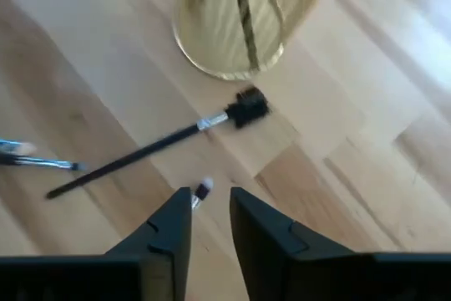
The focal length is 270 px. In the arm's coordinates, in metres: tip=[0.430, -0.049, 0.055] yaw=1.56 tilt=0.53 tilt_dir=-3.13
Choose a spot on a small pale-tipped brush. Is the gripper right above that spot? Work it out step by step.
Small pale-tipped brush: pixel (201, 190)
Spot straight below the gripper: (208, 197)
Gap right in the image ≈ -0.004 m
Gap up in the image ≈ 0.004 m
Image right, in the arm's axes = (cos(yaw), sin(yaw)) = (cos(1.56), sin(1.56)) = (0.011, 1.000)
Image up, in the arm's axes = (-sin(yaw), cos(yaw)) = (-1.000, 0.011)
Move = gap right × image right + gap up × image up = -0.004 × (0.011, 1.000) + 0.004 × (-1.000, 0.011) = (-0.004, -0.004) m
Goal = tip + move = (0.430, -0.049) + (-0.004, -0.004) = (0.426, -0.053) m
Distance to move = √((-0.004)² + (-0.004)²) = 0.006 m
Lined up (within 0.02 m)? 0.006 < 0.02, so yes
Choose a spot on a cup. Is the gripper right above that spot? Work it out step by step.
Cup: pixel (238, 38)
Spot straight below the gripper: (208, 197)
Gap right in the image ≈ 0.021 m
Gap up in the image ≈ 0.102 m
Image right, in the arm's axes = (cos(yaw), sin(yaw)) = (cos(1.56), sin(1.56)) = (0.011, 1.000)
Image up, in the arm's axes = (-sin(yaw), cos(yaw)) = (-1.000, 0.011)
Move = gap right × image right + gap up × image up = 0.021 × (0.011, 1.000) + 0.102 × (-1.000, 0.011) = (-0.102, 0.022) m
Goal = tip + move = (0.430, -0.049) + (-0.102, 0.022) = (0.328, -0.027) m
Distance to move = √((-0.102)² + 0.022²) = 0.104 m
Lined up (within 0.02 m)? 0.104 ≥ 0.02, so no
